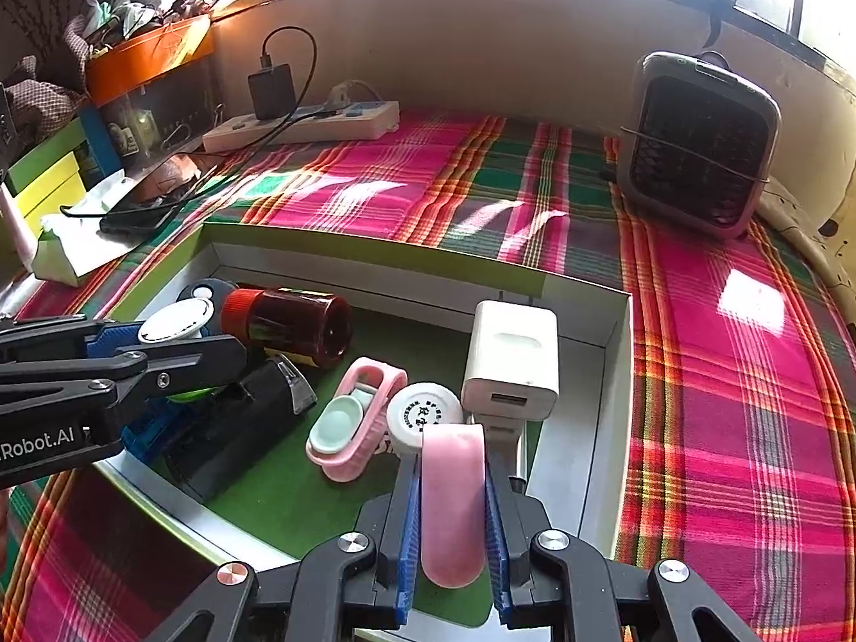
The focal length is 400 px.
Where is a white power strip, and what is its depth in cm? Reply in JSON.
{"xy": [365, 119], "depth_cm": 34.2}
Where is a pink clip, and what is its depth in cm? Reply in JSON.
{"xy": [344, 467], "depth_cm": 12.8}
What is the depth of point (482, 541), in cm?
9.8
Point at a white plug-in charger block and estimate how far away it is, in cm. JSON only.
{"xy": [511, 377], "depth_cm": 13.0}
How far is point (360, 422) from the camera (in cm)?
13.1
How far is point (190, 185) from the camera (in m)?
0.304
